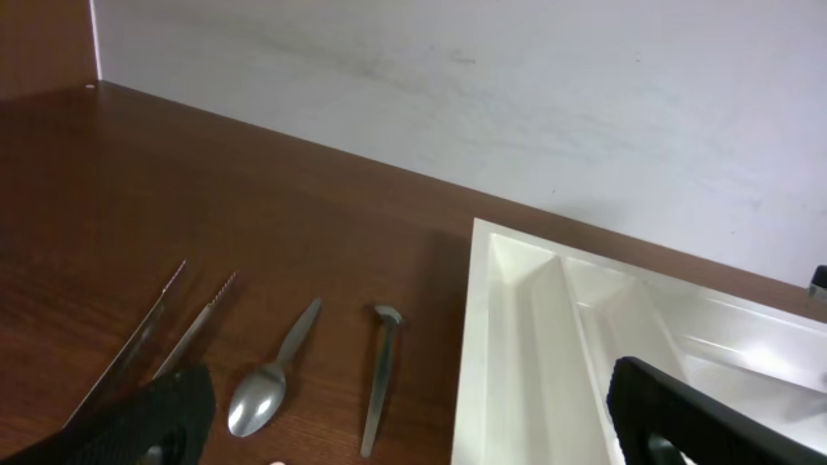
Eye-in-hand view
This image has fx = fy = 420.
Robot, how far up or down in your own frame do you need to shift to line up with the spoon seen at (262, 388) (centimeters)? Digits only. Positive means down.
12.7

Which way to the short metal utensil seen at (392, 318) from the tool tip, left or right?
left

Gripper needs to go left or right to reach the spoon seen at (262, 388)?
left

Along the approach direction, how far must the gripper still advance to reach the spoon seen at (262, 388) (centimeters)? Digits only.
11.9

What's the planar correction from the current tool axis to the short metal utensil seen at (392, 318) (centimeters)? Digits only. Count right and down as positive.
(-1.9, 14.6)

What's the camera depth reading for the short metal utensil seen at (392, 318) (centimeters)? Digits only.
35.2

